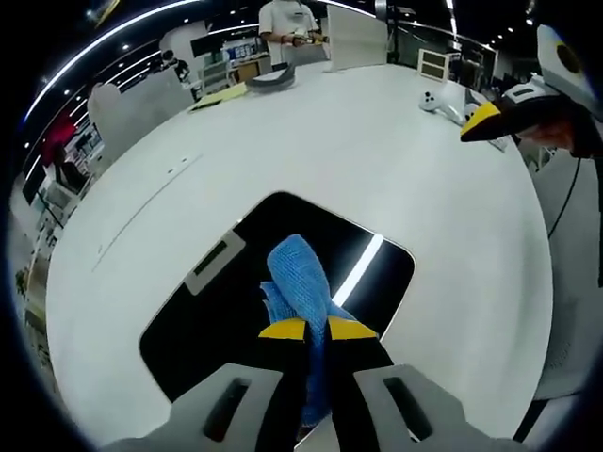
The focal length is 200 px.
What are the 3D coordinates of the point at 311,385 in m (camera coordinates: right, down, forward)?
(-0.001, 0.079, 0.080)

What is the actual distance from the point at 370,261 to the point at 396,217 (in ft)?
0.191

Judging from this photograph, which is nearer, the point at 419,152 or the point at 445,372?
the point at 445,372

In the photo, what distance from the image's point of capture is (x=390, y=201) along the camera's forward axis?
0.190 meters

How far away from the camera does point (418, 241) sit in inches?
6.32

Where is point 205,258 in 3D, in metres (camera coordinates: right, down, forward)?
(-0.098, 0.025, 0.163)

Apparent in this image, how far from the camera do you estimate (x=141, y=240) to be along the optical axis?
0.192 meters

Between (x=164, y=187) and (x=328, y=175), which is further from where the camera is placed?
(x=164, y=187)

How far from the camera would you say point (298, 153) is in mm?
256

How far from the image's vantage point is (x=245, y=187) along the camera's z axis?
0.729 feet

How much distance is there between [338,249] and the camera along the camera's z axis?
0.521 ft

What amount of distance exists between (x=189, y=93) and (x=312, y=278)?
2808 mm

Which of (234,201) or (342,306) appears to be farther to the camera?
(234,201)

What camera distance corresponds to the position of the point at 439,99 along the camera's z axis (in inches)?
12.60

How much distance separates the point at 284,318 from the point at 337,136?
0.263 m

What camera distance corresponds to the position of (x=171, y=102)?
1.564 metres

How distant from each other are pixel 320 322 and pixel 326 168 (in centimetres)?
18.0

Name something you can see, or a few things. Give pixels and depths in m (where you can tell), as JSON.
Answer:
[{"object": "flat mirror", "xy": [203, 315]}, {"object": "white table", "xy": [377, 160], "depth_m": 0.233}]
